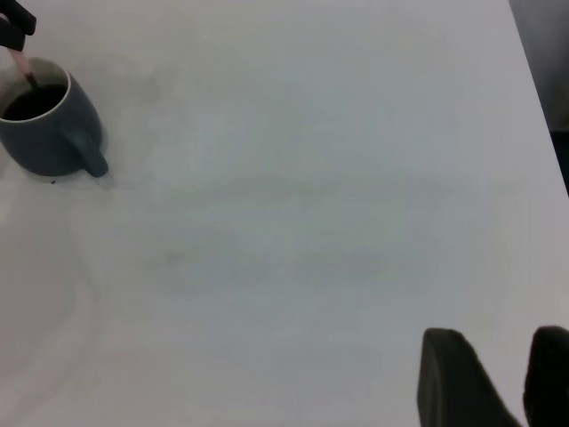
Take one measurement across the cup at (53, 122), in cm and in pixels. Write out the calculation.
Real size ≈ 11.1 cm
Endpoints: (53, 62), (53, 176)
Size in the image = 176 - 62 = 114 px
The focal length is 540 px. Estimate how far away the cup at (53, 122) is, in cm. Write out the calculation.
Distance from the camera = focal length * real size / size in the image = 540 * 11.1 / 114 = 52.6 cm
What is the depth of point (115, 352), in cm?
46.9
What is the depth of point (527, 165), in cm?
57.4
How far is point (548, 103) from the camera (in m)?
1.222
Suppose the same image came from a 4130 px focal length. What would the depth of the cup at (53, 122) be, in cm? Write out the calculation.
Distance from the camera = focal length * real size / size in the image = 4130 * 11.1 / 114 = 402.1 cm
